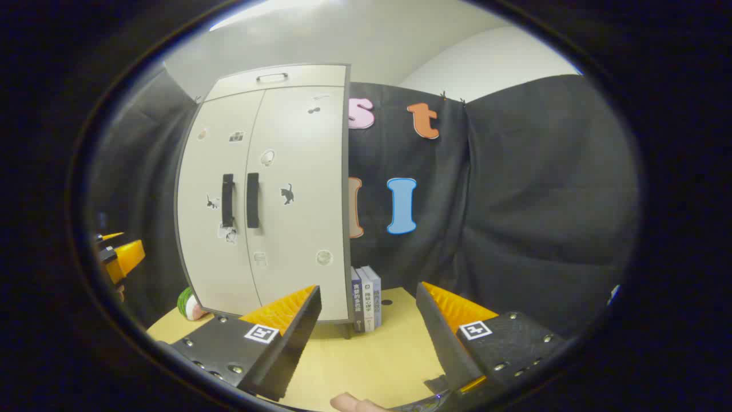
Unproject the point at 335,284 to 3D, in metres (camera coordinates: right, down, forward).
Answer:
(-0.088, 0.236, 0.475)

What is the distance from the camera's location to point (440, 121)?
3.374 feet

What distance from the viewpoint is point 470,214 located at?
97.2cm

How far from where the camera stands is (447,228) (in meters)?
1.03

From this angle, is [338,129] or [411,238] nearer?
[338,129]

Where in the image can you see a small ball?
(187,304)

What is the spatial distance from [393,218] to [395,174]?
280mm

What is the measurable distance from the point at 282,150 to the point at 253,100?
234 mm

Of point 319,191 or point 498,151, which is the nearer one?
point 319,191

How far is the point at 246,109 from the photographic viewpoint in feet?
1.21

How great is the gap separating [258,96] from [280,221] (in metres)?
0.44

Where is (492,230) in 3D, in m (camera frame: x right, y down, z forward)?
(0.672, 0.120, 0.813)

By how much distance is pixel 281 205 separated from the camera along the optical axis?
0.42 meters

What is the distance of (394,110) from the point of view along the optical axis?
3.163ft

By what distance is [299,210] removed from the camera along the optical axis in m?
0.43

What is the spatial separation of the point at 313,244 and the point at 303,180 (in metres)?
0.18

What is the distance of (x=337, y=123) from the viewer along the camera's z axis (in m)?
0.45
